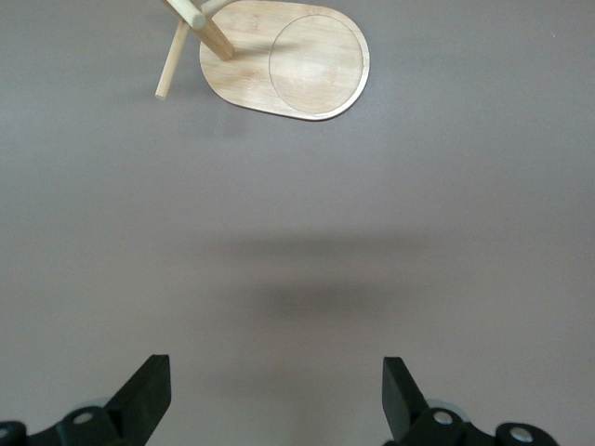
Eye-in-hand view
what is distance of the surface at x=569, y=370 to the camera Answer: 0.508 metres
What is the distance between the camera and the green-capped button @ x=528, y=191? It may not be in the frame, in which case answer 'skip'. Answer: skip
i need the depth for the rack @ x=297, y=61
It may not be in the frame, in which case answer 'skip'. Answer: 0.458 metres
